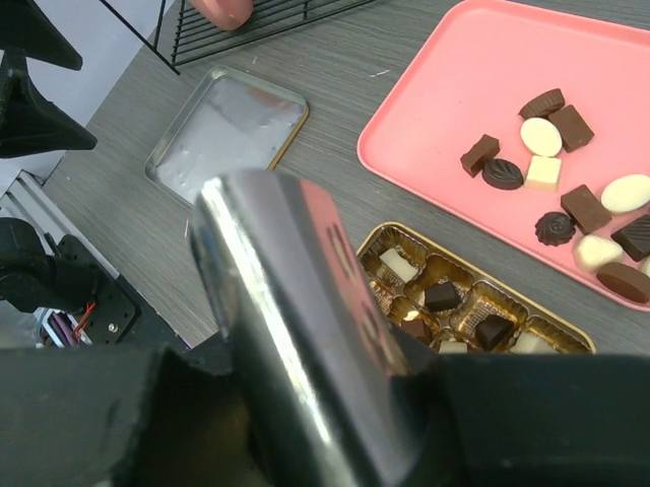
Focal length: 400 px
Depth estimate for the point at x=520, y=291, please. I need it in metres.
About 0.327 m.

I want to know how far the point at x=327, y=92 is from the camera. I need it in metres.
About 0.467 m.

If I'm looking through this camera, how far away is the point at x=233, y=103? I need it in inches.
About 20.5 in.

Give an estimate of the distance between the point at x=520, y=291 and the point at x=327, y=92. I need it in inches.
About 11.9 in.

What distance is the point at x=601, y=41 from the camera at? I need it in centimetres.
About 35.8 cm.

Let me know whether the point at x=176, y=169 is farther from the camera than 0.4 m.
Yes.

